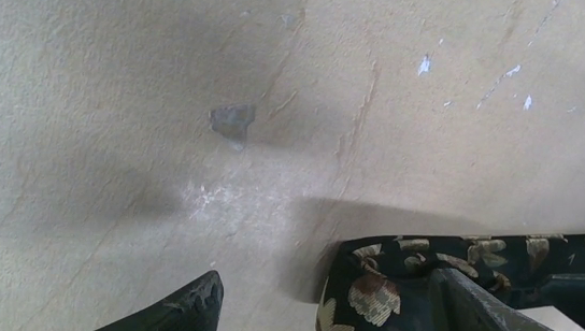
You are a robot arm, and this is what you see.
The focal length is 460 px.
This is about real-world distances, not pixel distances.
Please give distance of the spot at pixel (112, 97) from the spot at pixel (201, 150). Roughly is fine. Tell me briefly.
Looks like 3 centimeters.
Tell me which of the spot at pixel (313, 244) and the spot at pixel (112, 97) is more distant from the lens. Tell me briefly.
My answer is the spot at pixel (313, 244).
I want to know how far the spot at pixel (269, 57) is from the camera. Roughly is fine. Tell me briefly.
Roughly 17 centimeters.
Can you see whether the spot at pixel (488, 9) or the spot at pixel (142, 31) is farther from the camera? Tell me briefly.
The spot at pixel (488, 9) is deeper.
Let me know the depth of the spot at pixel (103, 110). Roughly is fine. Tell me briefly.
Looks like 16 centimeters.
